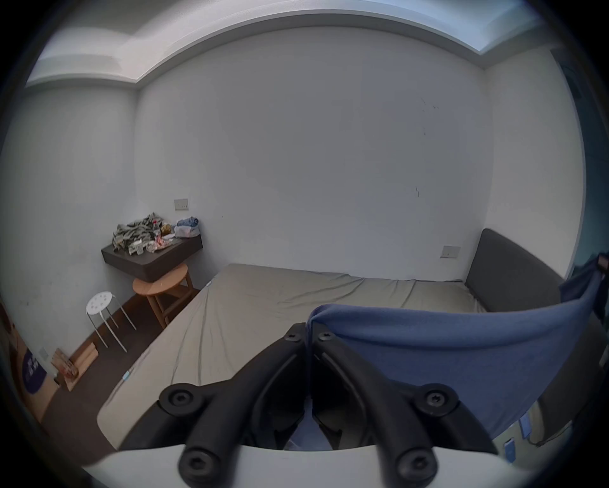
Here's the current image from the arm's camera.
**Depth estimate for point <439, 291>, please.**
Roughly 41.3 inches from the viewpoint.

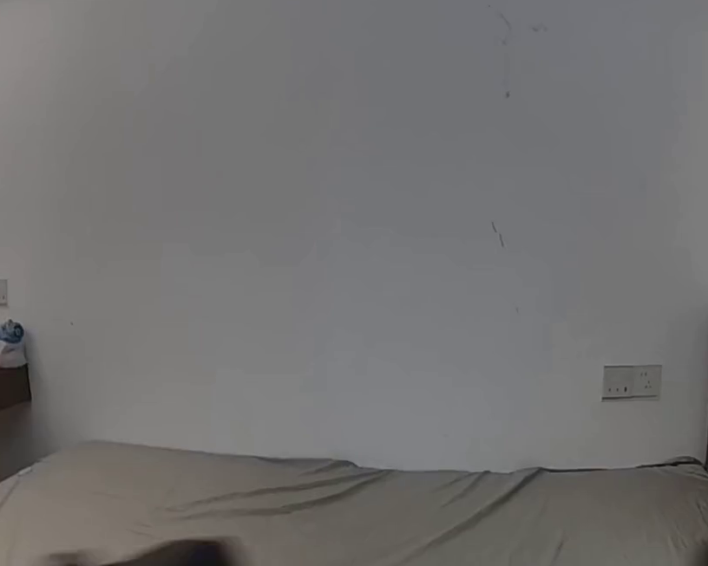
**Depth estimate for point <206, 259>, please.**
Roughly 56.2 inches from the viewpoint.

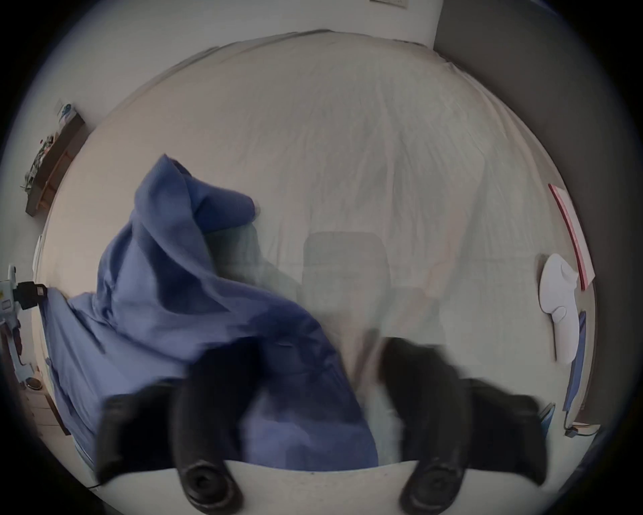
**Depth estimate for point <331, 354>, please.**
Roughly 3.9 inches from the viewpoint.

